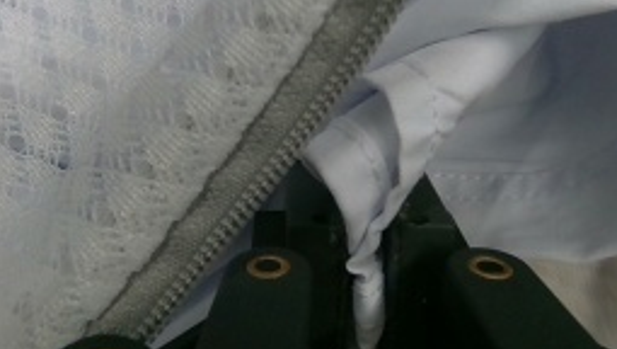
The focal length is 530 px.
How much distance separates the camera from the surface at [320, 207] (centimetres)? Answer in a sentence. Measured from the camera, the surface at [320, 207] is 9.1 cm away.
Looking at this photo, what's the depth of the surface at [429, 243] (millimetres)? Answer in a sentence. From where the picture was taken, the surface at [429, 243] is about 76 mm away.
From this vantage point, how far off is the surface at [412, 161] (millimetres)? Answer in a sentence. In this image, the depth of the surface at [412, 161] is roughly 86 mm.
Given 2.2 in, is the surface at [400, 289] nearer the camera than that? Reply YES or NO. NO
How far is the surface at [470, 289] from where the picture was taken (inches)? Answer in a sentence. The camera is separated from the surface at [470, 289] by 2.5 in.
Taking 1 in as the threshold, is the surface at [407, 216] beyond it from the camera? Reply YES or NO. YES
